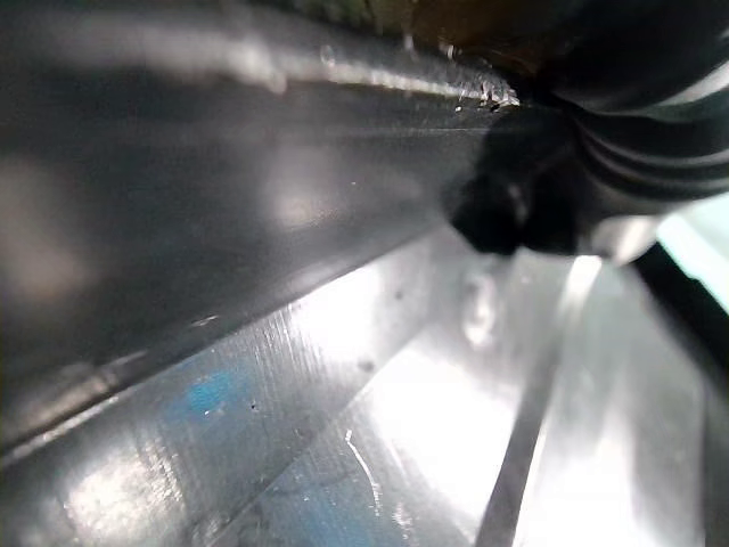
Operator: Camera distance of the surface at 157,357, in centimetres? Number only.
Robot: 6.0
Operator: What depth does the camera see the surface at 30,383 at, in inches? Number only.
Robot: 1.9
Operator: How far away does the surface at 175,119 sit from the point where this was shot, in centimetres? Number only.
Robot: 4.4
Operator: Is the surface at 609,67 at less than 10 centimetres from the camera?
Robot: Yes
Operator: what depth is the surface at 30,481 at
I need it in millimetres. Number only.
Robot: 48
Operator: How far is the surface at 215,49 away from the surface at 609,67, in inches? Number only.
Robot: 2.1
